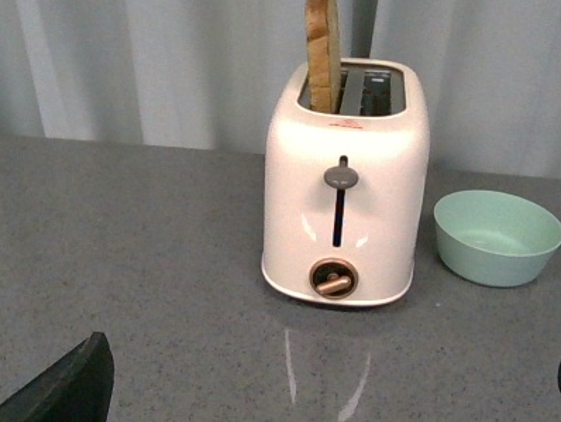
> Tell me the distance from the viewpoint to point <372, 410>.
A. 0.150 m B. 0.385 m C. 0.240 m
B.
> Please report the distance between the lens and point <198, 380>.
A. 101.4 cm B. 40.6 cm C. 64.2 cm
B.
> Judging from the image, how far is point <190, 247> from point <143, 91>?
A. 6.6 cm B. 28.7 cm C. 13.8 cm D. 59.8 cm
B.
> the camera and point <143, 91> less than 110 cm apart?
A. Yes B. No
A.
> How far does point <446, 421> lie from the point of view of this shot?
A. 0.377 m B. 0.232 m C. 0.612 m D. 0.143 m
A.
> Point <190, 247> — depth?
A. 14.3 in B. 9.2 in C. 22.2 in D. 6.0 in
C.
